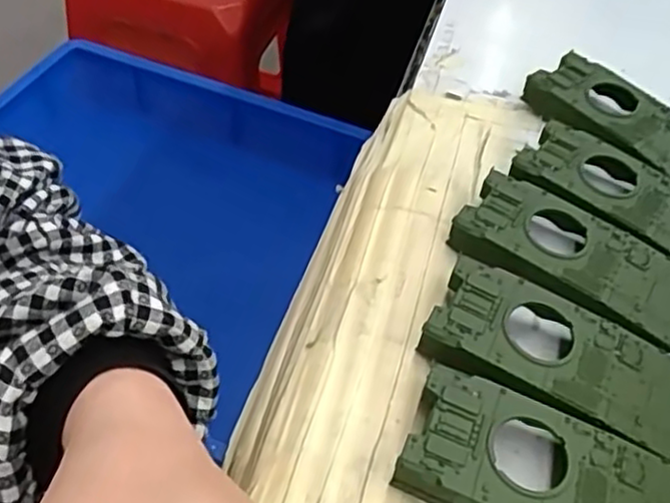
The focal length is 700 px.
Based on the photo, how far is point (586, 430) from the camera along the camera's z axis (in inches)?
9.76

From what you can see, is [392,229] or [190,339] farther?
[392,229]

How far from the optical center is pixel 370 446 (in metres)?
0.25

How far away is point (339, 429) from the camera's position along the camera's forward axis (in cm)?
25.4

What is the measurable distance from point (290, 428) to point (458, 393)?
62 millimetres

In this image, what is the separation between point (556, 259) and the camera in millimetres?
303

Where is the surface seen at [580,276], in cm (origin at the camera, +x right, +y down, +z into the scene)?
(10.3, 1.0, 29.7)

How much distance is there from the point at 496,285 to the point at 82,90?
0.64 meters

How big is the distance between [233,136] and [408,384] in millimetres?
532

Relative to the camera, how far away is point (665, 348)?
0.28 m

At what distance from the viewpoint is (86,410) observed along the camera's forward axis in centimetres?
20.5

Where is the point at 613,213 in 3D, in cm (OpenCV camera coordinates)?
(12.9, -1.7, 32.6)

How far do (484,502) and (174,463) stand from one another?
0.10 m

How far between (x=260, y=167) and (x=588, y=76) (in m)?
0.42

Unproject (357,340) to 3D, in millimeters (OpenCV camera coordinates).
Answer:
(9, 36, 281)

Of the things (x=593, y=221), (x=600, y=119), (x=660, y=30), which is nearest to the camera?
(x=593, y=221)

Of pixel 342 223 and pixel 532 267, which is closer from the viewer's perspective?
pixel 532 267

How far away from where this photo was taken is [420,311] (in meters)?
0.29

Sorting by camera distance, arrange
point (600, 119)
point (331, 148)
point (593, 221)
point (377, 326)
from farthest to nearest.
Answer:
point (331, 148), point (600, 119), point (593, 221), point (377, 326)

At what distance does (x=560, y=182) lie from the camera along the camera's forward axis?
1.104 feet

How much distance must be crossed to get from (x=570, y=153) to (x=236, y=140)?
18.52 inches

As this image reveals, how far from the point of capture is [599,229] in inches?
12.49

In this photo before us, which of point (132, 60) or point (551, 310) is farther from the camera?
point (132, 60)
